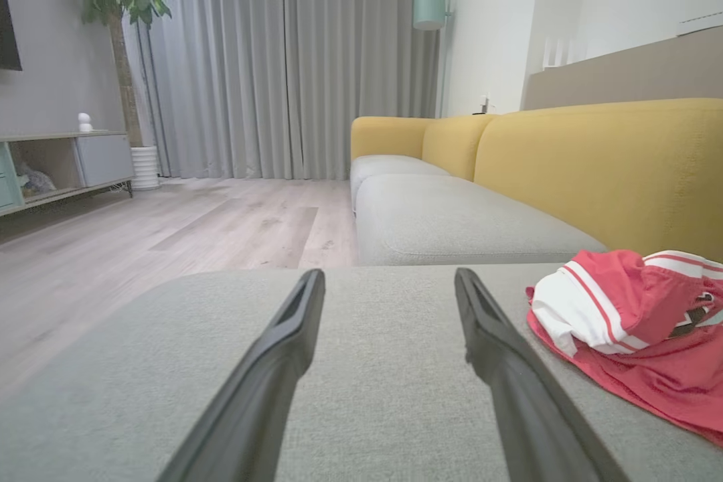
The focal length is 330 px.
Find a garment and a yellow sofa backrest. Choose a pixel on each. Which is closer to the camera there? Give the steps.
Garment: at (631, 312), depth ≈ 25.7 cm
Yellow sofa backrest: at (658, 173), depth ≈ 69.4 cm
Compare the depths: 25.7 < 69.4
Answer: garment
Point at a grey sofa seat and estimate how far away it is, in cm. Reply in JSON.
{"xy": [434, 219], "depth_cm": 82.0}
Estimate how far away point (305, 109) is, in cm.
345.0
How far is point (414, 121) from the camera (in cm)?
282.2
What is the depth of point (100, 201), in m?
2.407
